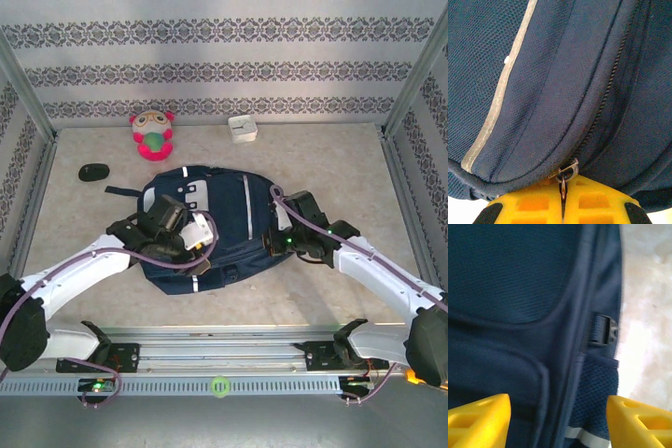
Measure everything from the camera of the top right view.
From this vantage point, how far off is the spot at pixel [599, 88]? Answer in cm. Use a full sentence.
The distance from the camera to the spot at pixel [599, 88] comes out to 6.9 centimetres.
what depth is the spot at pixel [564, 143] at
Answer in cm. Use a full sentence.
The spot at pixel [564, 143] is at a depth of 7.1 centimetres.
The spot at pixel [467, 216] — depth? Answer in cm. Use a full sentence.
The distance from the camera to the spot at pixel [467, 216] comes out to 24.8 centimetres.
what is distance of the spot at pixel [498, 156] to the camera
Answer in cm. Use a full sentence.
The estimated depth of the spot at pixel [498, 156] from the camera is 8.5 centimetres.
